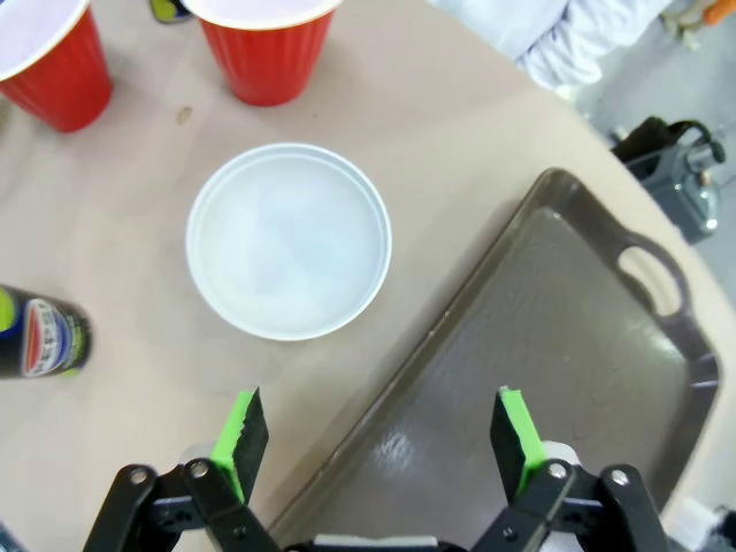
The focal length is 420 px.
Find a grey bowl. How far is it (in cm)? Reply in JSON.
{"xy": [289, 240], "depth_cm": 27.0}
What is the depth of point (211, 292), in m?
0.218
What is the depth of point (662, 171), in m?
1.062
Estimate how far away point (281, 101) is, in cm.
28.0
